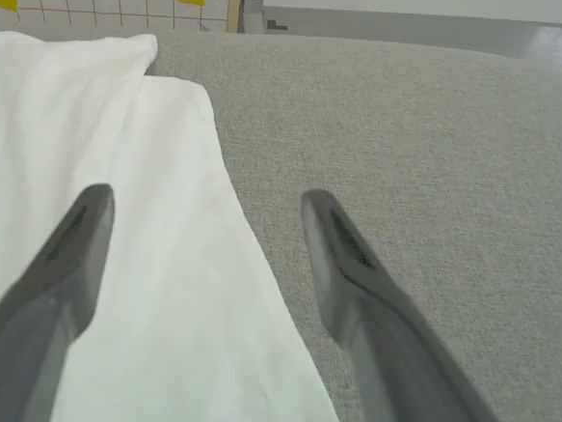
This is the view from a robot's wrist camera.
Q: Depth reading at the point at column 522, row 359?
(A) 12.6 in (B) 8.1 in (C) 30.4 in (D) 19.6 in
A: (B)
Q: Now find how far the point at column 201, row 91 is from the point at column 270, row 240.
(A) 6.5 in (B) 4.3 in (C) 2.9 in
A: (B)
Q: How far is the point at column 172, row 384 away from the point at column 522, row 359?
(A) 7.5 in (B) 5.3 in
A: (B)
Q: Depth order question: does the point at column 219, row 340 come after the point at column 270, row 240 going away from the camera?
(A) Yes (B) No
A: (B)
